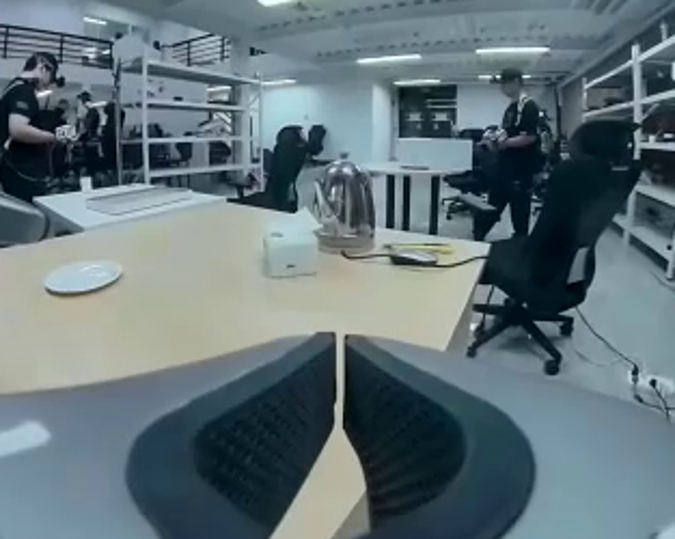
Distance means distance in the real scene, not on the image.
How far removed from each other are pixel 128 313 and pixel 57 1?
787.3 centimetres

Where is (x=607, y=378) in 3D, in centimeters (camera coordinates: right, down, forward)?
(119.8, 56.6, 127.3)

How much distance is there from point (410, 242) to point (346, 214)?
18.4 cm

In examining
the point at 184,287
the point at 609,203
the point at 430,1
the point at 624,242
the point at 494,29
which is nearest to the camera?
the point at 184,287

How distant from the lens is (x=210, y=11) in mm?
3397

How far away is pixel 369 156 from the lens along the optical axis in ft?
15.966

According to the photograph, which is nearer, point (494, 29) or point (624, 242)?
point (624, 242)

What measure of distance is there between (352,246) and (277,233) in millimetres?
190

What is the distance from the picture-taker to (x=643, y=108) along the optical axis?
2.207 metres

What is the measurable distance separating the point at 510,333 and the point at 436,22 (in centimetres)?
436.5

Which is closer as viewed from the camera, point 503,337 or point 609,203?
point 609,203

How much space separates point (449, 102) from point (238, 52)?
3.402 meters

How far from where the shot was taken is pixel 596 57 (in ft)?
11.094

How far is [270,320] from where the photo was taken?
1.617 ft

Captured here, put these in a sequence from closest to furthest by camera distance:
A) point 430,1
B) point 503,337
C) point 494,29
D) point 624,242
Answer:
point 503,337
point 624,242
point 430,1
point 494,29

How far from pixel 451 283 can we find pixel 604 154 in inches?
33.64

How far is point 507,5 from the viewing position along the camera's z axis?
2.847 meters

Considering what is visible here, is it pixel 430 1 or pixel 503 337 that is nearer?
pixel 503 337

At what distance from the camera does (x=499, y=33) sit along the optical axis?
3.742 m

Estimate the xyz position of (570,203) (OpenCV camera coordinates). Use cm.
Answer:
(81.3, -18.8, 98.3)

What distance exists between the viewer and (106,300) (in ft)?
1.651

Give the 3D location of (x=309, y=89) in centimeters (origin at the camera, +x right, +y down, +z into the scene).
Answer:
(-49.1, -299.4, 489.7)

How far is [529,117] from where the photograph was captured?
6.806 feet
